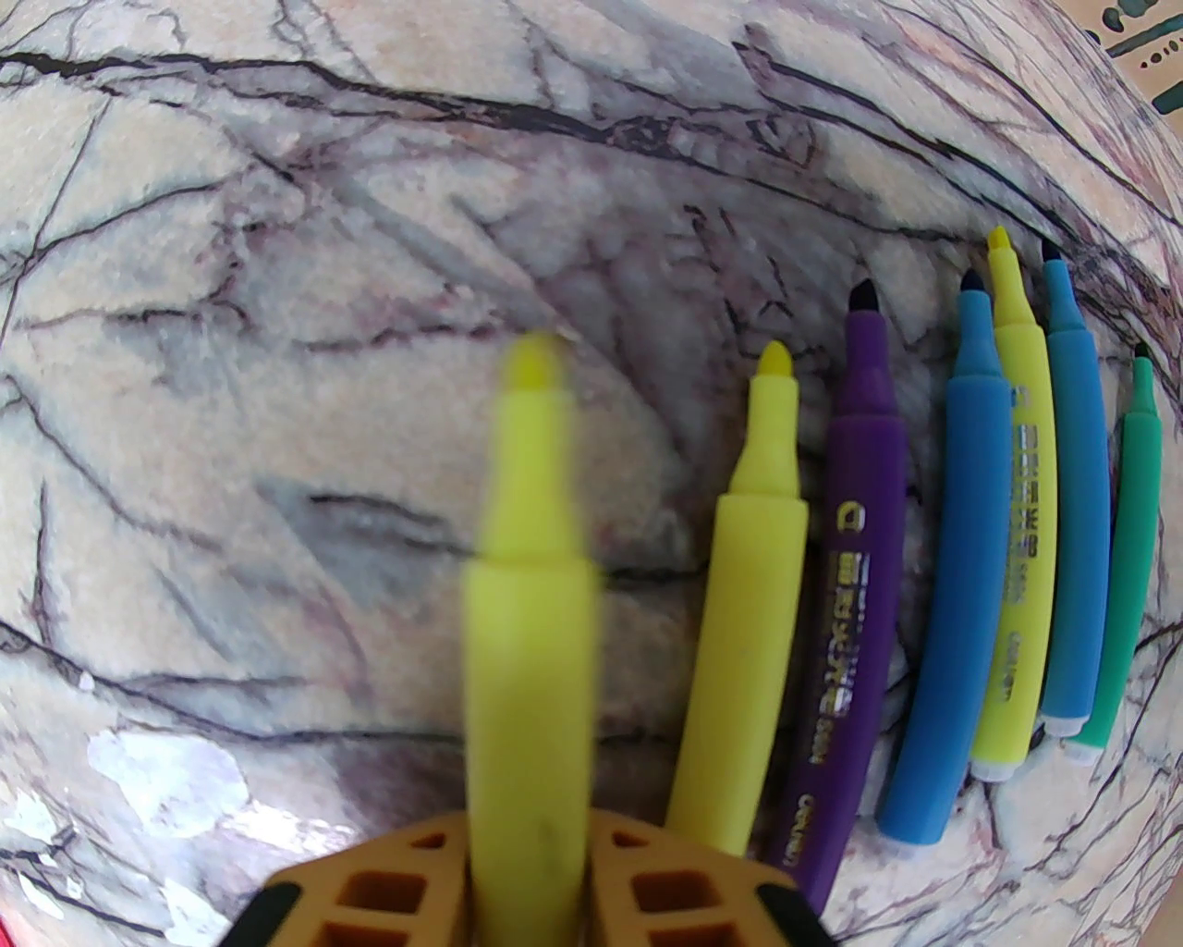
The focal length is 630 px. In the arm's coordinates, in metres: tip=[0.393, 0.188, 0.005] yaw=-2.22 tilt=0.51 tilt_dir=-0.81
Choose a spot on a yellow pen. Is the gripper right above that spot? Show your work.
Yellow pen: pixel (531, 591)
Going straight down, the gripper lands at: (547, 787)
Error right in the image ≈ -0.003 m
Error up in the image ≈ 0.035 m
Image right, in the arm's axes = (cos(yaw), sin(yaw)) = (cos(-2.22), sin(-2.22)) = (-0.605, -0.797)
Image up, in the arm's axes = (-sin(yaw), cos(yaw)) = (0.797, -0.605)
Move = error right * image right + error up * image up = -0.003 * (-0.605, -0.797) + 0.035 * (0.797, -0.605) = (0.030, -0.019) m
New position = tip + move = (0.393, 0.188) + (0.030, -0.019) = (0.423, 0.169) m
Length of the move = sqrt(0.030^2 + (-0.019)^2) = 0.036 m
Lined up (within 0.02 m)? 0.036 >= 0.02, so no
